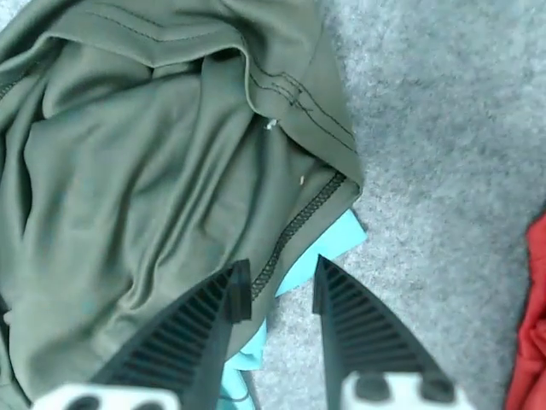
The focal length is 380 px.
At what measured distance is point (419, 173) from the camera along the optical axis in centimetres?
19.4

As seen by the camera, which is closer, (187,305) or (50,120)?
(187,305)

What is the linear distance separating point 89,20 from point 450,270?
0.204 m

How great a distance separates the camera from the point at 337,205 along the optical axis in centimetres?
19.1

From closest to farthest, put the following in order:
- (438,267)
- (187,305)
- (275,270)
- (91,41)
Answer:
(187,305) → (91,41) → (275,270) → (438,267)

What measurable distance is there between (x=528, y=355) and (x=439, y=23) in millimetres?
180

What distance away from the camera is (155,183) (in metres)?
0.157

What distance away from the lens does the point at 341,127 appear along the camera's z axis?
7.13 inches

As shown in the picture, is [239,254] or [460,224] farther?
[460,224]

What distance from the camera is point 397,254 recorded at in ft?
0.676

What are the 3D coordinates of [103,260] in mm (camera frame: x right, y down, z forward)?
(-68, 22, 157)

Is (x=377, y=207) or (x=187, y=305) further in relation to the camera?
(x=377, y=207)

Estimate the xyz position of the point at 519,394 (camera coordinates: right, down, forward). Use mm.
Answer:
(140, 106, 216)

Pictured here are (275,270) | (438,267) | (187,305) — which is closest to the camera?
(187,305)

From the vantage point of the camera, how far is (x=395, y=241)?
204mm

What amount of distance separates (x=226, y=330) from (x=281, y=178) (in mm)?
72

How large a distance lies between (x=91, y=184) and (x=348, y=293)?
105 mm

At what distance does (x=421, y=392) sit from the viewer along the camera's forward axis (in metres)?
0.073

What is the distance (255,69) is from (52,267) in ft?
0.372

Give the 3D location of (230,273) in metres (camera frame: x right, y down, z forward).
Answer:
(-0.013, 0.022, 0.123)

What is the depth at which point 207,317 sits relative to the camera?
102 mm

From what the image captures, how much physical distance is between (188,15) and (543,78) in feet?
0.547

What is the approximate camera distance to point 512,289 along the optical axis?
209 millimetres
